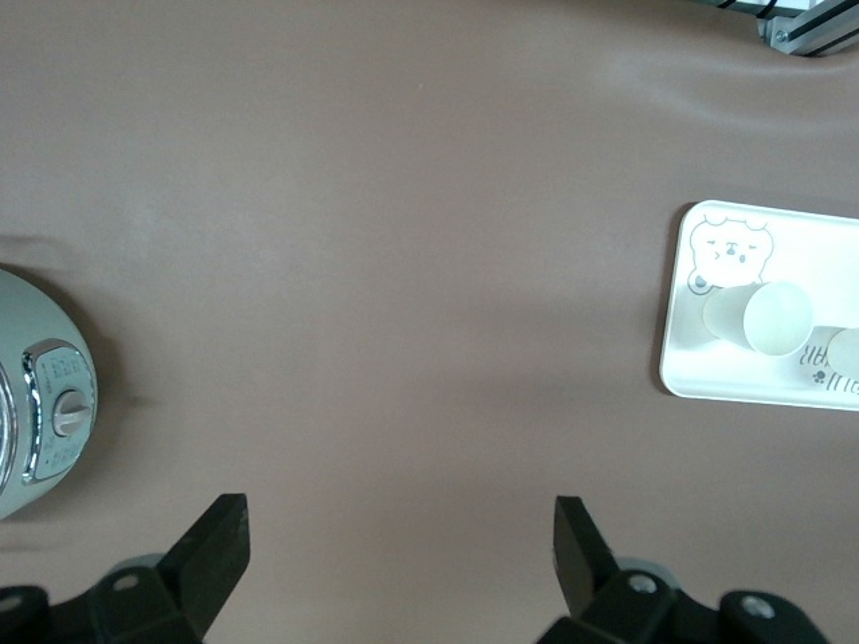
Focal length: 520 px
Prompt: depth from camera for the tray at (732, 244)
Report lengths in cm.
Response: Around 58.5cm.

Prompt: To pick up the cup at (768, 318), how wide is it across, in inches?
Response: roughly 2.6in

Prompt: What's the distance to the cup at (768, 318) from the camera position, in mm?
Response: 507mm.

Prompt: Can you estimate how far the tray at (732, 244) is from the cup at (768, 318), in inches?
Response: About 4.5in apart.

